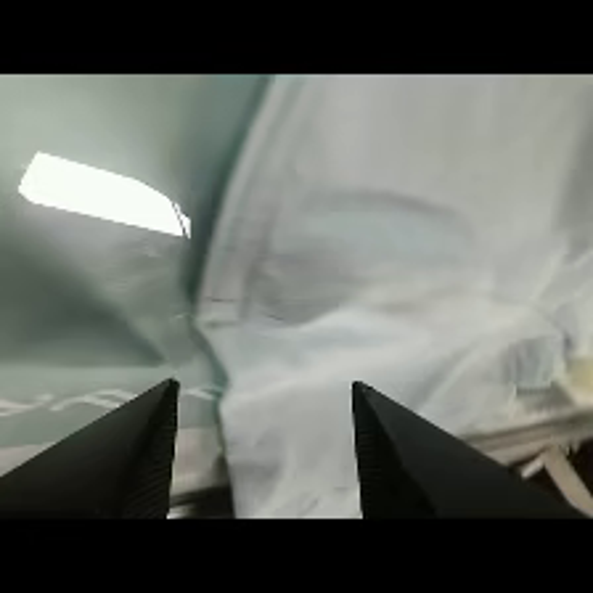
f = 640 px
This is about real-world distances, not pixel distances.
How far from the point at (51, 128) is the point at (168, 181)?
Answer:
About 1.1 inches
Find the distance between the point at (22, 157) and the camera.
Answer:
About 4.6 inches
Tell me the distance from the viewpoint to the point at (226, 115).
Answer:
About 5.1 inches
Tell me the distance from the viewpoint to the point at (199, 131).
Answer:
About 5.1 inches
